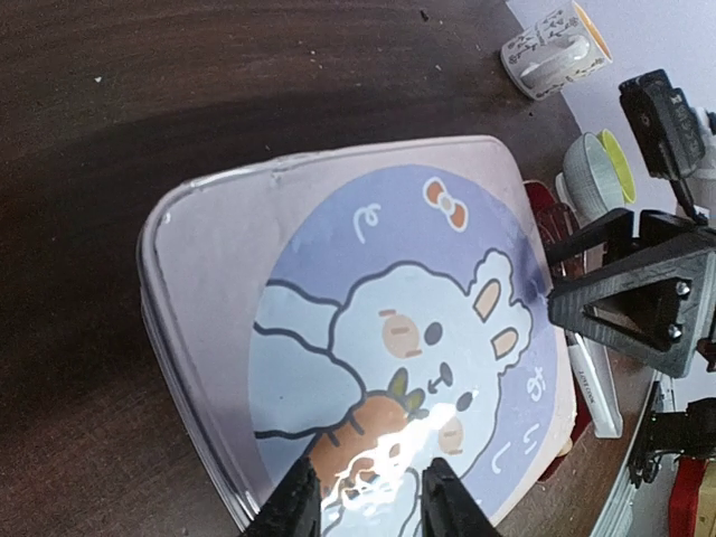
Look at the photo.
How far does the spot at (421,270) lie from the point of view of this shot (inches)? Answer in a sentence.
From where the picture was taken, the spot at (421,270) is about 5.3 in away.
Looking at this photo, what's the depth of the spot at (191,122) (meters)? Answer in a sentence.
Along the camera's viewing axis, the spot at (191,122) is 0.173 m out.
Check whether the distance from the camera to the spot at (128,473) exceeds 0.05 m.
yes
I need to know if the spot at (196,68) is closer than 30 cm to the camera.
yes
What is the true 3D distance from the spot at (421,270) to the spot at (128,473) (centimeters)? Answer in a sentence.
The distance from the spot at (421,270) to the spot at (128,473) is 15.1 cm.
